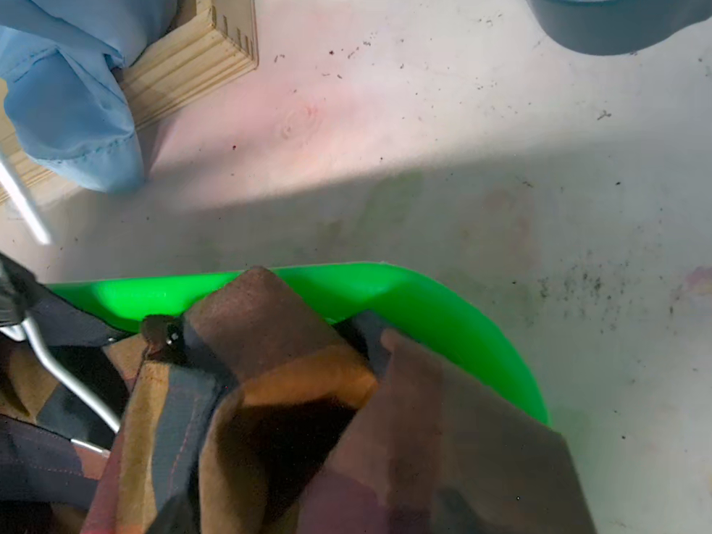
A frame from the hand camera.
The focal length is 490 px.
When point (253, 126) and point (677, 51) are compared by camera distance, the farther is point (253, 126).
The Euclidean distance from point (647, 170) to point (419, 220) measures 11cm.
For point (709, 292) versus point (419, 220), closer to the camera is point (709, 292).
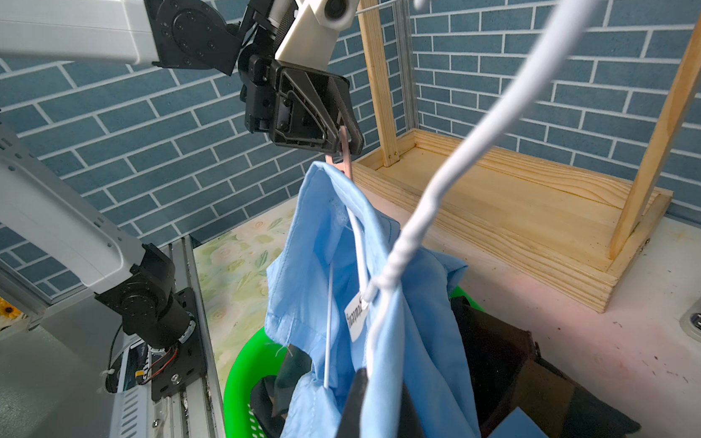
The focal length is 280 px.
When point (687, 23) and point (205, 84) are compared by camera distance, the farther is point (205, 84).
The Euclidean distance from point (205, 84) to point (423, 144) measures 54cm.
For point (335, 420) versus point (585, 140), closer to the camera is point (335, 420).
